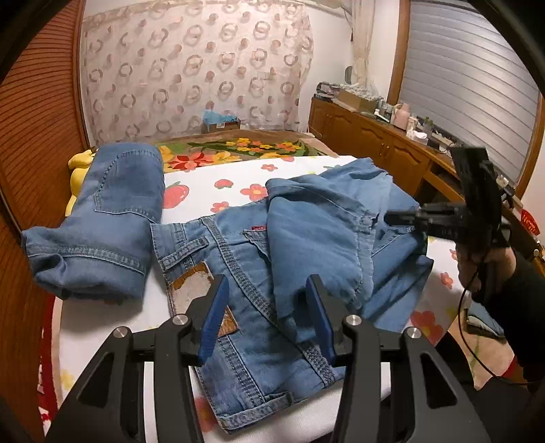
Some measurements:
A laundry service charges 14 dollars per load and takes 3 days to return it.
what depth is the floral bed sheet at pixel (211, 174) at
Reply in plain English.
From the viewpoint of this photo, the floral bed sheet at pixel (211, 174) is 39.0 cm away.

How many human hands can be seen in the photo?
One hand can be seen.

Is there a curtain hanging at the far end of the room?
Yes, a pale patterned curtain hangs there.

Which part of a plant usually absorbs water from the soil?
The roots

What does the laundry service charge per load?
14 dollars

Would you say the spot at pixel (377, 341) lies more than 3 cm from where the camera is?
Yes

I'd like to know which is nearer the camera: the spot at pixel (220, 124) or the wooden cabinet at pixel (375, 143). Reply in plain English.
Of the spot at pixel (220, 124) and the wooden cabinet at pixel (375, 143), the one in front from the camera's view is the wooden cabinet.

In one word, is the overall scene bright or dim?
Bright

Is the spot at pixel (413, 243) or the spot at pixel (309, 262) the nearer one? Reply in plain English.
Between the spot at pixel (413, 243) and the spot at pixel (309, 262), the one that comes first in depth is the spot at pixel (309, 262).

